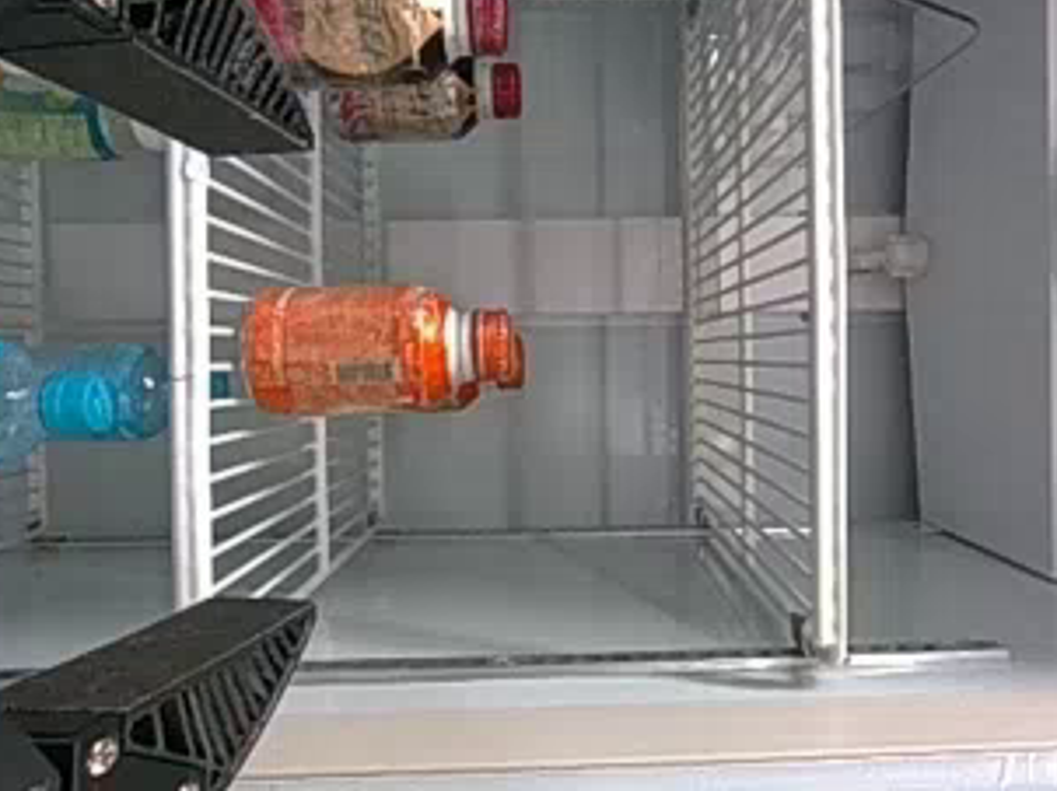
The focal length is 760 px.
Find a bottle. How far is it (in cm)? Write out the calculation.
Location: (435, 110)
Edges: (340, 132), (519, 83)
Apparent size = sqrt((519 - 340)**2 + (132 - 83)**2) = 186 px
Actual size ~ 12.7 cm
Distance from the camera = focal length * actual size / apparent size = 760 * 12.7 / 186 = 51.9 cm
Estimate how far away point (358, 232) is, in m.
0.647
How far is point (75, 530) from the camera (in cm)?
63.5
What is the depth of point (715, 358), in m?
0.647
